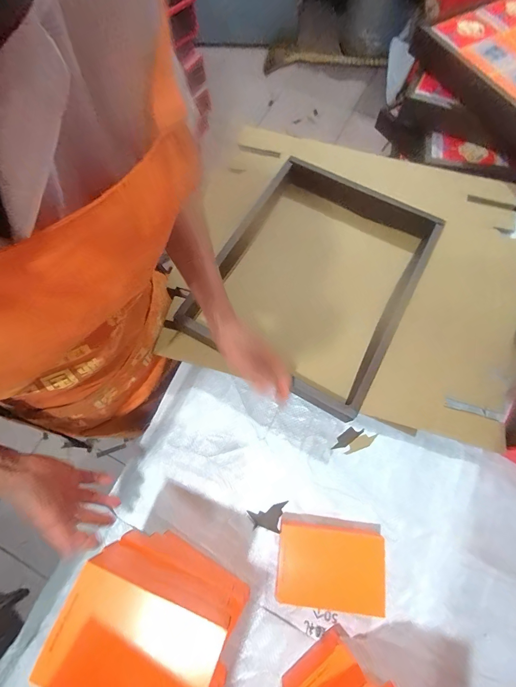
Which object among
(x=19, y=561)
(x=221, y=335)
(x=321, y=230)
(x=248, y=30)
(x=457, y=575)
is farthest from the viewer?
(x=248, y=30)

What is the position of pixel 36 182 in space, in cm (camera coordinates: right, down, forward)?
(-10.9, -7.9, 16.1)

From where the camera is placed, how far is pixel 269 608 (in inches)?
19.43

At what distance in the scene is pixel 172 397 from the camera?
621mm

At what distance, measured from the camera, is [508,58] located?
731 mm

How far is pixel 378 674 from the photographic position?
462mm

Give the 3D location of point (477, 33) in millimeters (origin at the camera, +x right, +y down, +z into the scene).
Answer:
(512, -723, 766)

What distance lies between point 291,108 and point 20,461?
202.7 cm

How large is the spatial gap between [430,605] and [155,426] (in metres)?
0.519

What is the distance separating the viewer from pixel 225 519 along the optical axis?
53.1 cm

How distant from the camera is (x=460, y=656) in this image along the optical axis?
0.475m

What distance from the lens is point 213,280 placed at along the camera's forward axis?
0.401 meters

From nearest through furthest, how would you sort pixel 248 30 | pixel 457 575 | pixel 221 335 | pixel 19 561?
pixel 221 335
pixel 457 575
pixel 19 561
pixel 248 30

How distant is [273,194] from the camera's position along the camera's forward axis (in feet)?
2.329

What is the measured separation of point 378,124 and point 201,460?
1003 mm

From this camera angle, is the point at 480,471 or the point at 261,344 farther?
the point at 480,471

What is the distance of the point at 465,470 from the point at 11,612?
4.372 feet

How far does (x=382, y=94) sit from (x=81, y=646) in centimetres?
236.9

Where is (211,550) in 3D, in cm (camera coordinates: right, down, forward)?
(-7.3, 32.5, 51.4)

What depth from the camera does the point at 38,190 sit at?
6.45 inches

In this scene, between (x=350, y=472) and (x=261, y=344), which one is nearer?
(x=261, y=344)

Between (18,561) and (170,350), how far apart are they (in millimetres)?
1058

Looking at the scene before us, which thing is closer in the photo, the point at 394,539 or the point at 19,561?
the point at 394,539
